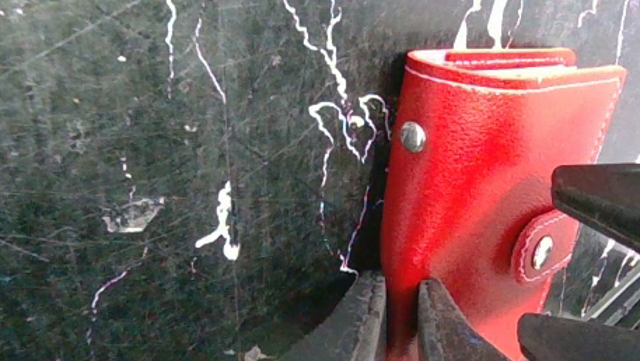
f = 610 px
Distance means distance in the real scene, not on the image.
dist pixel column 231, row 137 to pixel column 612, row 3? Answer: As the crow flies, pixel column 231, row 137 to pixel column 612, row 3 is 6 in.
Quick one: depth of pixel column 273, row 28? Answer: Looking through the camera, pixel column 273, row 28 is about 4 in away.
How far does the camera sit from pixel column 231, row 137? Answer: The camera is separated from pixel column 231, row 137 by 4 in.
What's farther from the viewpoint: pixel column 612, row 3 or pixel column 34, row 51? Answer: Of pixel column 612, row 3 and pixel column 34, row 51, the more remote from the camera is pixel column 612, row 3.
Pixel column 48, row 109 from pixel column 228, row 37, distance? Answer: The direct distance between pixel column 48, row 109 and pixel column 228, row 37 works out to 1 in.
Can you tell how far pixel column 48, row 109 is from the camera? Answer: The camera depth at pixel column 48, row 109 is 3 in.
